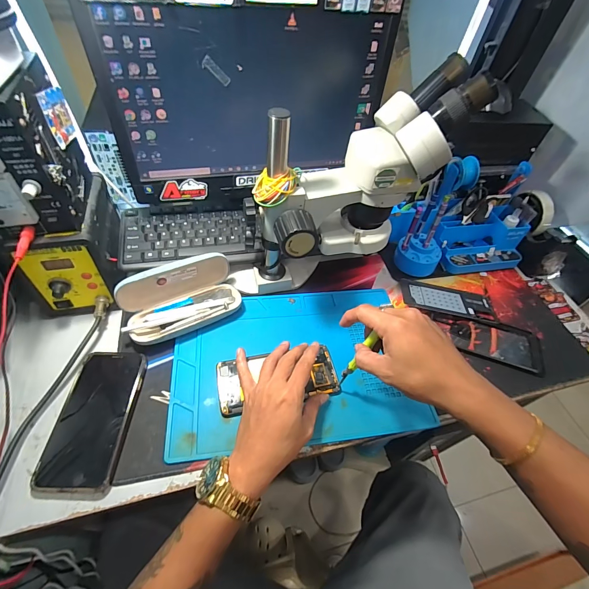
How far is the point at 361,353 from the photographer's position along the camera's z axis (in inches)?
13.45

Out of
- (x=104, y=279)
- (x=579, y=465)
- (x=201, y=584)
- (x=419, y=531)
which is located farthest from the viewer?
(x=419, y=531)

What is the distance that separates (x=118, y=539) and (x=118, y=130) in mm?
612

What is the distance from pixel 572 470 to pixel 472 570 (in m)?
0.950

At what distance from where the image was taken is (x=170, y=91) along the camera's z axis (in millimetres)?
404

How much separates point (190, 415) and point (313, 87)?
46.4cm

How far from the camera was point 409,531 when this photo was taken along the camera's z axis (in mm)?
524

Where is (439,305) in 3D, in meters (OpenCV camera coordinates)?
(0.238, 0.018, 0.527)

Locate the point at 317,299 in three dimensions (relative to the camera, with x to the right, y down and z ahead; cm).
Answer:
(3.8, 0.9, 52.8)

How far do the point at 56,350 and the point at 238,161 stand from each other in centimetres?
37.3

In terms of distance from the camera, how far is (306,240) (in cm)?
39.7

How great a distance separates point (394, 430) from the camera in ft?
1.353

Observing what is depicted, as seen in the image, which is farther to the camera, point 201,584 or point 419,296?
point 419,296

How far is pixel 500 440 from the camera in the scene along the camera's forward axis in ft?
0.878

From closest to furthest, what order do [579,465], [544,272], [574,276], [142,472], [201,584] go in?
[579,465]
[201,584]
[142,472]
[544,272]
[574,276]

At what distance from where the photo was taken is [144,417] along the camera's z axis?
15.44 inches

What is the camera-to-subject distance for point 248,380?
0.401 metres

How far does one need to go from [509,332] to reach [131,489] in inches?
22.32

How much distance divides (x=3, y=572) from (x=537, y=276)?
0.859 meters

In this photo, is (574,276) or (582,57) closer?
(582,57)

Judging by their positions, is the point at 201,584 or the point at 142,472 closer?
the point at 201,584

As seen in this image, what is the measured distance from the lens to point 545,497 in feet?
0.872

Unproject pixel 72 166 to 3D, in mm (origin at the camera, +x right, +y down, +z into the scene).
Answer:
(-270, -155, 391)
